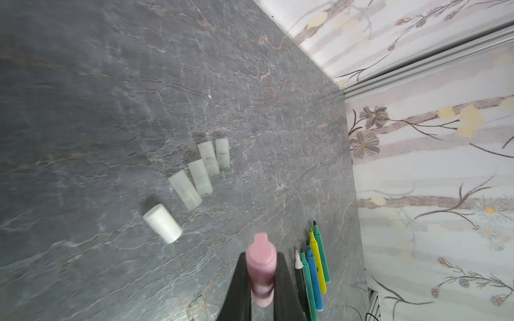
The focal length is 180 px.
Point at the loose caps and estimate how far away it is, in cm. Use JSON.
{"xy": [201, 179], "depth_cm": 18.3}
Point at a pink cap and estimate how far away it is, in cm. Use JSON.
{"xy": [261, 277], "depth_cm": 7.3}
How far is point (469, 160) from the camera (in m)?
0.529
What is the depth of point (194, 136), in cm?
19.8
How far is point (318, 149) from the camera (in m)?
0.442
